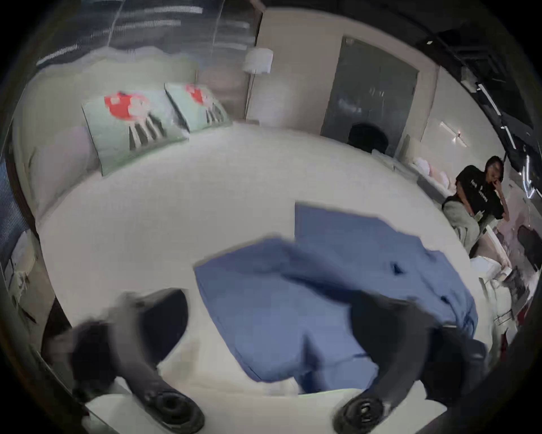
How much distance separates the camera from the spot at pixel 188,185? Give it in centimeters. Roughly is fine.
35
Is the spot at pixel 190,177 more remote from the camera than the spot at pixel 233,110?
nope
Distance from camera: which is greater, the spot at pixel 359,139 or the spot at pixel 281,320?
spot at pixel 359,139
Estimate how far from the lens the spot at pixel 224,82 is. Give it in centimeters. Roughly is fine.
155
